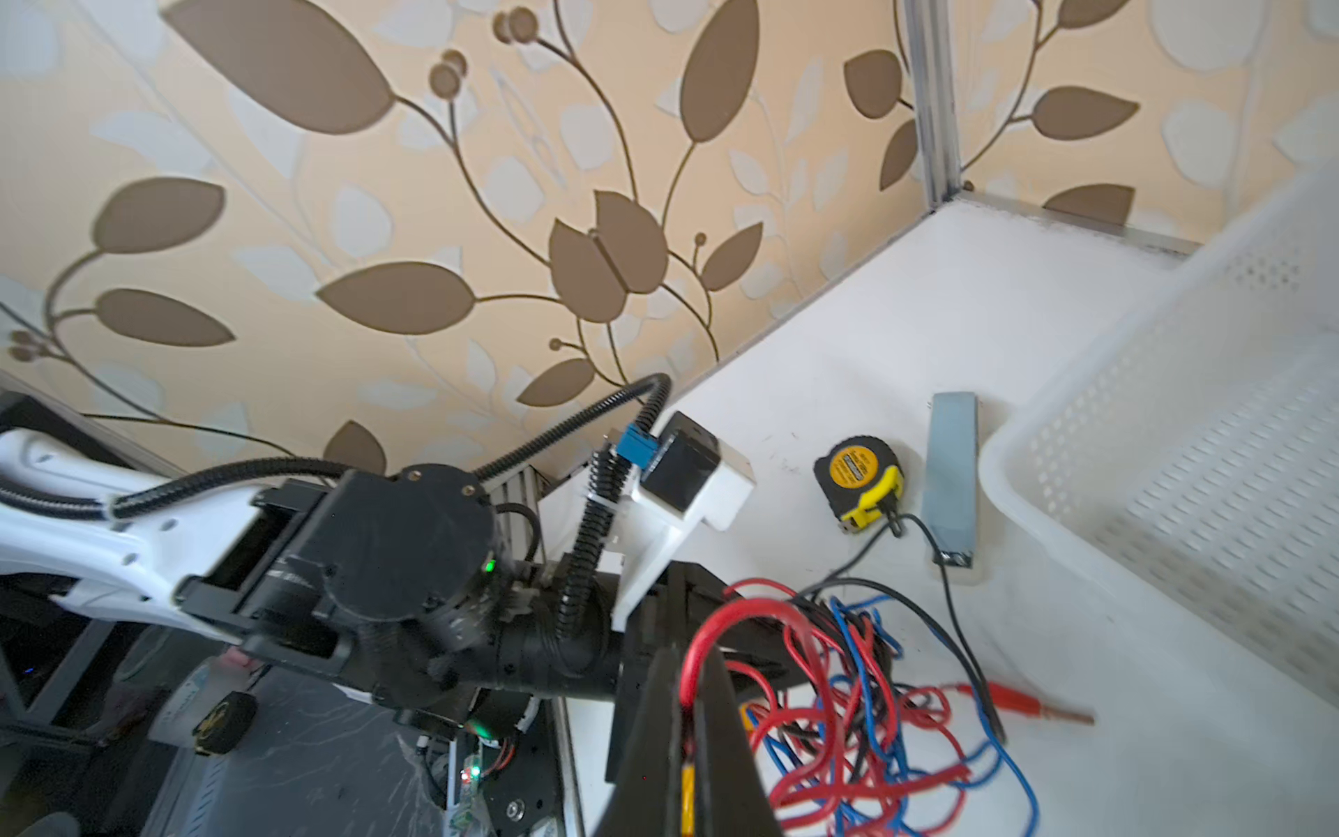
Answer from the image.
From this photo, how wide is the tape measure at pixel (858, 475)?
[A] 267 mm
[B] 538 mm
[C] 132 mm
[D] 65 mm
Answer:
D
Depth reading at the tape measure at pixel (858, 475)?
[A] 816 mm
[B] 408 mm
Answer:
B
